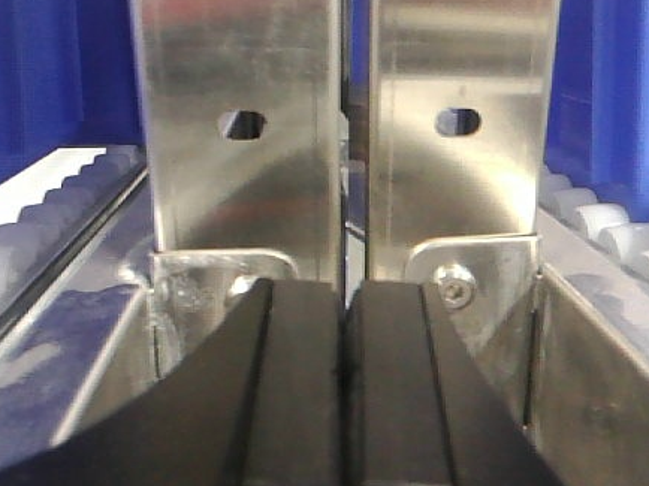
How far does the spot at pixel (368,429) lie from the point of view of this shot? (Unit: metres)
0.078 metres

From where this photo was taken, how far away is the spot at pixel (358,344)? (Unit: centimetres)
9.6 centimetres

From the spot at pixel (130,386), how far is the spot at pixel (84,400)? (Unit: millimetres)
37 millimetres

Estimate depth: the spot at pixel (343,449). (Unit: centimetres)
7.9 centimetres

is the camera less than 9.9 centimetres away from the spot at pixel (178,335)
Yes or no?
no

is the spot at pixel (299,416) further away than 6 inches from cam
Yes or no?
no

